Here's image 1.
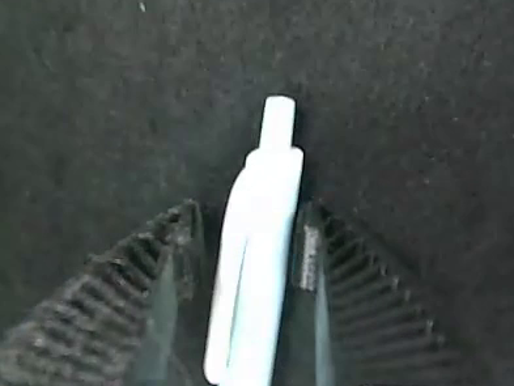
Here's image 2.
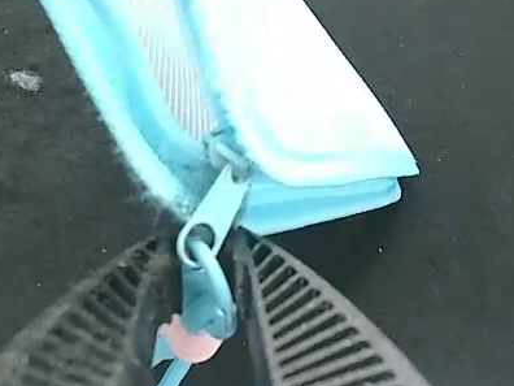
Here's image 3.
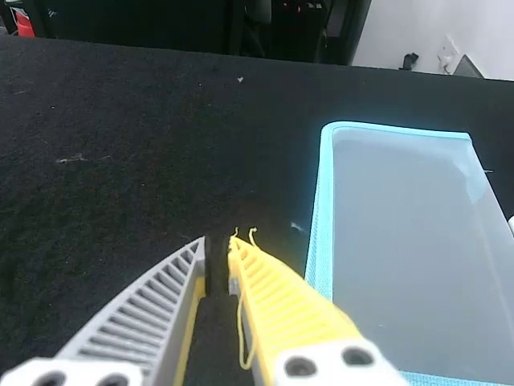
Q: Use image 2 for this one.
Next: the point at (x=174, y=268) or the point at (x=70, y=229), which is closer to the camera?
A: The point at (x=174, y=268)
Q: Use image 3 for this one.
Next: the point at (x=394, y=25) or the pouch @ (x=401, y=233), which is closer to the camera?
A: The pouch @ (x=401, y=233)
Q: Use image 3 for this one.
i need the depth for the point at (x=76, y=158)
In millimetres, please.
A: Around 295mm
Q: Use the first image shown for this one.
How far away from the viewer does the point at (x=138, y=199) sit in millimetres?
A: Around 130mm
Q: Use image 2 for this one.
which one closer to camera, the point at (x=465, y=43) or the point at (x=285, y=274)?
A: The point at (x=285, y=274)
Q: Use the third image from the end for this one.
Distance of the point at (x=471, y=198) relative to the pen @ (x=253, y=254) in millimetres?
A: Around 48mm
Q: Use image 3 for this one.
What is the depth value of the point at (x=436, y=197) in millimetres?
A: Around 288mm
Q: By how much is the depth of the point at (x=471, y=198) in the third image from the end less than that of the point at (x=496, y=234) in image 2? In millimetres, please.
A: 168mm
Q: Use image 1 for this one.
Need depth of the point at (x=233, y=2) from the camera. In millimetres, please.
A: Around 113mm
